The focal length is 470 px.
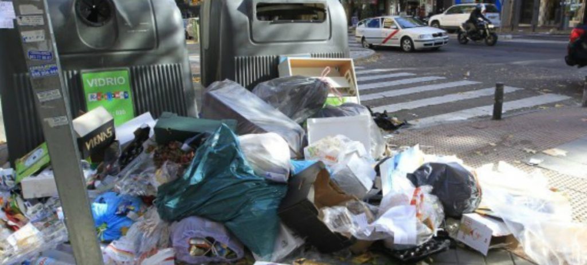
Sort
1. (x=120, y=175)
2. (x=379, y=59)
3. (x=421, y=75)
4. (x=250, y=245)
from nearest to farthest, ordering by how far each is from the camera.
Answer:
(x=250, y=245), (x=120, y=175), (x=421, y=75), (x=379, y=59)

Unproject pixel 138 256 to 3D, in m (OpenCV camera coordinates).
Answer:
(-0.88, 0.71, 2.65)

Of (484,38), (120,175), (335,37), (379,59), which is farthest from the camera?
(484,38)

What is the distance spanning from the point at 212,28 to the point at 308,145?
5.47ft

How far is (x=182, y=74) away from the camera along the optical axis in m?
4.18

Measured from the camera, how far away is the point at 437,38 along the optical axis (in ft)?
49.4

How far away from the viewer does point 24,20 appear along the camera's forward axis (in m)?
1.62

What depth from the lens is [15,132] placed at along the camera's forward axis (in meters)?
3.56

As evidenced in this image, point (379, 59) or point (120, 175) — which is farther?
point (379, 59)

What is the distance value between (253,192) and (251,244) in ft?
0.96

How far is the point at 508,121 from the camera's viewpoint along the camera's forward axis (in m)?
5.70

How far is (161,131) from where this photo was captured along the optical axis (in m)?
3.18

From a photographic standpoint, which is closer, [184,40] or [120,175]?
[120,175]

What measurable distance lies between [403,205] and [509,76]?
7983 millimetres

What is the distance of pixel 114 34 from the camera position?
3730 millimetres

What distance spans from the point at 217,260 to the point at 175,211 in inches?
14.8

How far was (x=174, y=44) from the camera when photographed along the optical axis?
13.3 feet

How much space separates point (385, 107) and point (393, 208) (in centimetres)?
429

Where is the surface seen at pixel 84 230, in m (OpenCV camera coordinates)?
(-0.84, 0.39, 1.87)

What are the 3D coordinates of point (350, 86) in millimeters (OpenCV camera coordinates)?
(599, -482, 4891)

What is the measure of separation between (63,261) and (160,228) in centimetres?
54

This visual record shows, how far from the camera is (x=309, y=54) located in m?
4.84

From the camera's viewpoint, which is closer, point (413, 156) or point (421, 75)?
point (413, 156)
